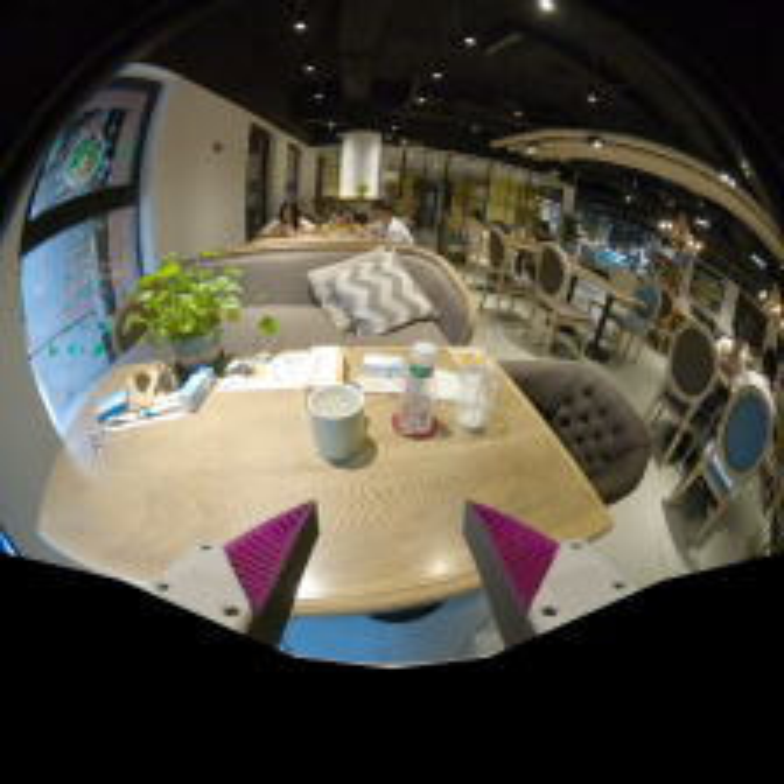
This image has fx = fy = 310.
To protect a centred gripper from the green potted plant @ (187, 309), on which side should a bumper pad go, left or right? left
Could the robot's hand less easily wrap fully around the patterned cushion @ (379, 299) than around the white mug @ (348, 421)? yes
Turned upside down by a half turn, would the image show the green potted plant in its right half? yes
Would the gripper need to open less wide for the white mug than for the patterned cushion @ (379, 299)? yes
